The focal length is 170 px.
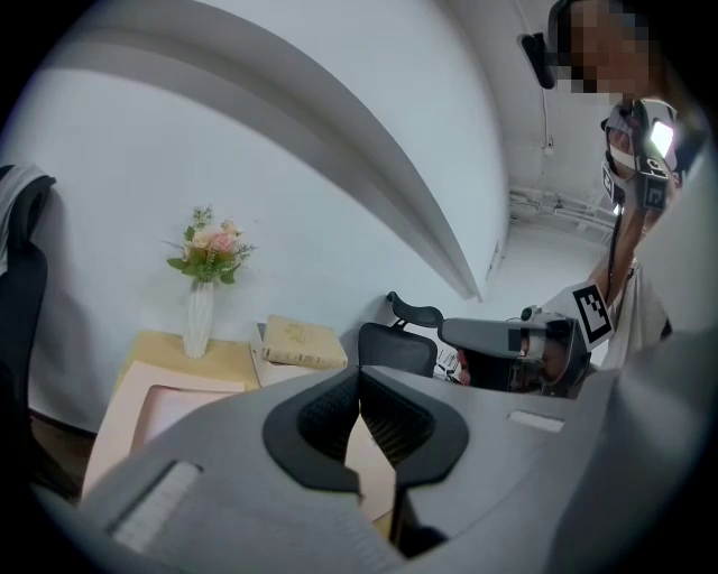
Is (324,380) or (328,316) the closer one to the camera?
(324,380)

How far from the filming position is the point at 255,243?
1.389 ft

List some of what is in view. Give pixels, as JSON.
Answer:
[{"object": "folder", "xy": [147, 409]}]

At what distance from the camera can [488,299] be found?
9.032ft

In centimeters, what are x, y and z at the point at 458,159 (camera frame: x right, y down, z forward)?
(48.7, -62.8, 66.3)

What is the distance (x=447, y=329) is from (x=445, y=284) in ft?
4.85

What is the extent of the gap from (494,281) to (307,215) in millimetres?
3568

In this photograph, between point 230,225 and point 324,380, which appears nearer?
point 324,380

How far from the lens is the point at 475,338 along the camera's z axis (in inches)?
5.21

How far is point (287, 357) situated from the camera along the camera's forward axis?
371mm

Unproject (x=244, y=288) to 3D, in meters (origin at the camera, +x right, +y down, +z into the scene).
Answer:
(-0.344, 0.011, 0.441)

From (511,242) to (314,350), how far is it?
4.05 metres

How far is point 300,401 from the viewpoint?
2.51 inches

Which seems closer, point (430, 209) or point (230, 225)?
point (230, 225)

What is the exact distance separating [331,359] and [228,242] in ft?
1.21

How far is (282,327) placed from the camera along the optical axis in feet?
1.46

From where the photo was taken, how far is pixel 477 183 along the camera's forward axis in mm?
916

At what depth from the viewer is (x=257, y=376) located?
0.39 meters
